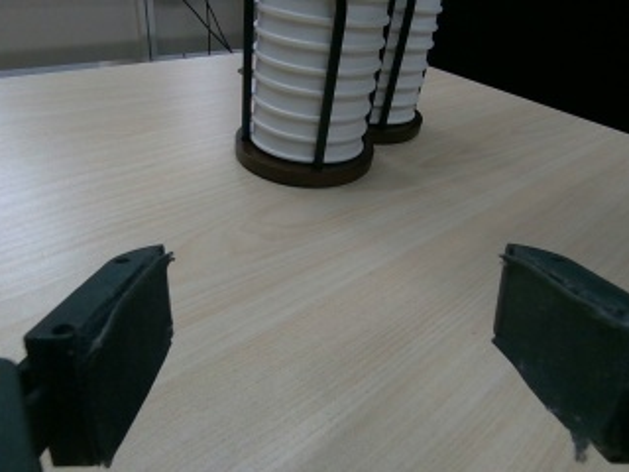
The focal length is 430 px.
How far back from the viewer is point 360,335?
19.6 centimetres

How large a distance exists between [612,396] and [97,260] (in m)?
0.217

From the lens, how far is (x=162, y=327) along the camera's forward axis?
9.1 centimetres

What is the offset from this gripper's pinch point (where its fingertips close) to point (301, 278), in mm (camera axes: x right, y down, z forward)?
(-13, 15, 109)

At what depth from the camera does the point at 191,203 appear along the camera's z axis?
266 mm

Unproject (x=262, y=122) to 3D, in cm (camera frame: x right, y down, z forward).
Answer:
(-3.6, -7.8, 29.5)

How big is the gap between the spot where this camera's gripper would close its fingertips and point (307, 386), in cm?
7.9

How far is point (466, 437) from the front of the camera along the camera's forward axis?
0.161m

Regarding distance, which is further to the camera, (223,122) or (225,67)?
(225,67)

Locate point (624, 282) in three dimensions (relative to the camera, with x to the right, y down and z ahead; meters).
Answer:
(0.180, 0.027, 0.252)

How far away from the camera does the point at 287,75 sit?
0.873 feet

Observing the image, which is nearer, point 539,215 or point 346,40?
point 346,40

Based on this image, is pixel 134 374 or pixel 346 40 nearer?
pixel 134 374

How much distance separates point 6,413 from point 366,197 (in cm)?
26.0

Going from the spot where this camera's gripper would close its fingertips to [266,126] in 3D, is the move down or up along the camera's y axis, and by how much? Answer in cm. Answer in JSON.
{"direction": "up", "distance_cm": 8.2}

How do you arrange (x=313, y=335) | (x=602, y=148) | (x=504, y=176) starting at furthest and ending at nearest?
(x=602, y=148) > (x=504, y=176) > (x=313, y=335)

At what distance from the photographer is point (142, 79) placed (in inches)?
17.47

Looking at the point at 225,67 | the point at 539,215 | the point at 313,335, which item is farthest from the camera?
the point at 225,67

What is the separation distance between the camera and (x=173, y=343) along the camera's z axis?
0.180 metres

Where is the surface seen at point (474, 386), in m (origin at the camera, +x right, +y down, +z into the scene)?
(0.067, 0.063, 0.181)

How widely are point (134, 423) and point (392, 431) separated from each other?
0.094 meters

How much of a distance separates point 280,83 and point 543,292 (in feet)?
0.744

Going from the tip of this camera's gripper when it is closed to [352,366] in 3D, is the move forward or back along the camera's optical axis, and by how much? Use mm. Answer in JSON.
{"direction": "forward", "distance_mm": 68}

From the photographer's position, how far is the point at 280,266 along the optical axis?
0.747 feet

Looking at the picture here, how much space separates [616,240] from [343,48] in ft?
0.716

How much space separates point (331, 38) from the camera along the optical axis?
0.811 feet

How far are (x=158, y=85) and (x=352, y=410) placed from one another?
0.391m
